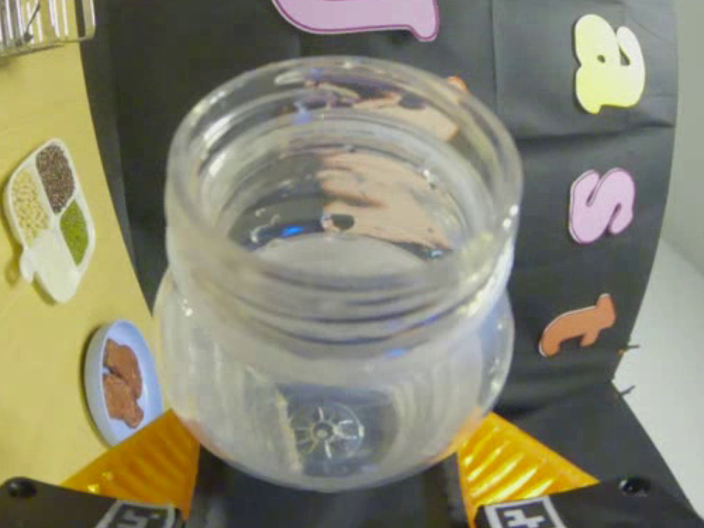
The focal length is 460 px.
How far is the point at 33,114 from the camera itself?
14.47 inches

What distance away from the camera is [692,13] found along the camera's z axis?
103.9 cm

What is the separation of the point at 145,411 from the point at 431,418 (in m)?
0.513

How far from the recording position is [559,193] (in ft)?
2.953

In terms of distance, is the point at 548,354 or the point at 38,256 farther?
the point at 548,354

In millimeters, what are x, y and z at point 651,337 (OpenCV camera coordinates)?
(1065, 335, 1388)

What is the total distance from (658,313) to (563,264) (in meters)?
0.860

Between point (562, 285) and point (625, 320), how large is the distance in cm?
32.2

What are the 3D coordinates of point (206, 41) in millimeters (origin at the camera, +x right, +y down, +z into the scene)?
(-239, -412, 645)

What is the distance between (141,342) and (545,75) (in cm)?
88.5

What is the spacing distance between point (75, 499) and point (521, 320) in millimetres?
1045

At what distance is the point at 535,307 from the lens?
100.6 centimetres

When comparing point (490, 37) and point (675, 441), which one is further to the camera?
point (675, 441)

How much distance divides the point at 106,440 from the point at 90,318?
0.510 ft

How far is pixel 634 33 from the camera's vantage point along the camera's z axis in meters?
0.805

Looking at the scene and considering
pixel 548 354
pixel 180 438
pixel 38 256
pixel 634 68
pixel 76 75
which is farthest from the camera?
pixel 548 354

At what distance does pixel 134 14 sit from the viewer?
0.596 m

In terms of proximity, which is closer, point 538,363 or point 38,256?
point 38,256

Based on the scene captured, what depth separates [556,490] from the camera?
0.086 m

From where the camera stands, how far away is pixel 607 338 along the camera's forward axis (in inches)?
44.29

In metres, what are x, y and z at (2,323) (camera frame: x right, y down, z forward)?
(-0.275, 0.065, 0.288)

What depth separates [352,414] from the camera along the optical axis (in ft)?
0.301

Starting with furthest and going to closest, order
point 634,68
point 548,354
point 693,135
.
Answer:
point 693,135 → point 548,354 → point 634,68
